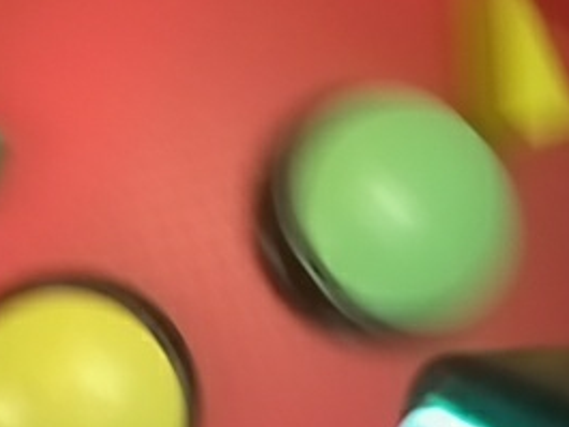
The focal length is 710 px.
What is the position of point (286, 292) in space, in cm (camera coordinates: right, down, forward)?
(0.1, 2.8, 25.3)

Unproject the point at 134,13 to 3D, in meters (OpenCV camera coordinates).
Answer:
(-0.054, -0.074, 0.257)

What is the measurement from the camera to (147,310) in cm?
21.9

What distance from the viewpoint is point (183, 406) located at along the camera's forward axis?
21.2 centimetres

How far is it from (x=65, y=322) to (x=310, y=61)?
0.135 metres

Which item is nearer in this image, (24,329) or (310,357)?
(24,329)

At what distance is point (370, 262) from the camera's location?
22.6 cm

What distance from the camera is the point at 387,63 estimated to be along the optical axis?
27.8cm

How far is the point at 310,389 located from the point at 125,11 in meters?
0.151

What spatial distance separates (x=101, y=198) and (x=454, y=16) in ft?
0.504

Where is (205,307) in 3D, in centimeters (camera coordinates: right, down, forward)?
(-2.7, 3.3, 24.5)

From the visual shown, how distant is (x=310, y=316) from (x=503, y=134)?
95 millimetres

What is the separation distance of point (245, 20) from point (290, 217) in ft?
0.279

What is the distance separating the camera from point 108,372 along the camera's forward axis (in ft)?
0.654

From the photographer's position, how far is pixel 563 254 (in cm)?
28.3

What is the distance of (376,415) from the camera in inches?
10.02

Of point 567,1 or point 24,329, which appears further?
point 567,1

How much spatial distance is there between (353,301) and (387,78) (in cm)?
9.4

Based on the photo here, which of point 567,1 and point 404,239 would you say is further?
point 567,1

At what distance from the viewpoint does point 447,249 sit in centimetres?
23.1

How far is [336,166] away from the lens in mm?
226
